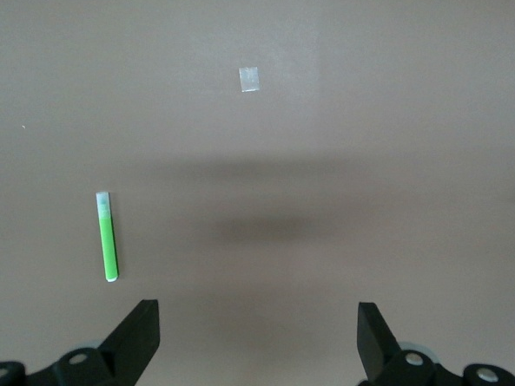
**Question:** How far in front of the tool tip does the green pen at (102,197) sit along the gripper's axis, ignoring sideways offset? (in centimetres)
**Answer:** Around 30.2 centimetres

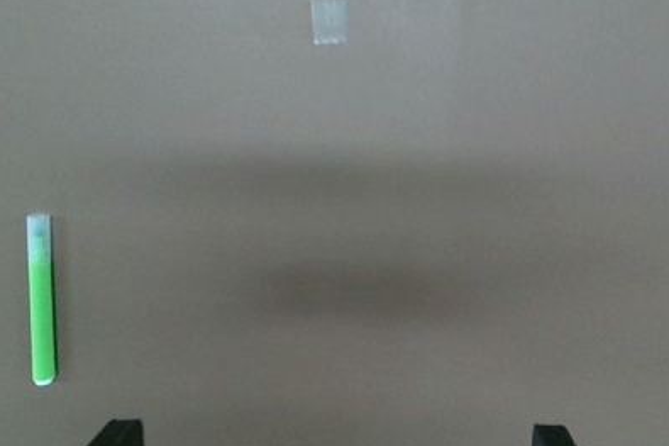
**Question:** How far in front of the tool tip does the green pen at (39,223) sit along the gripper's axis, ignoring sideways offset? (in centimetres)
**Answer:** Around 31.7 centimetres

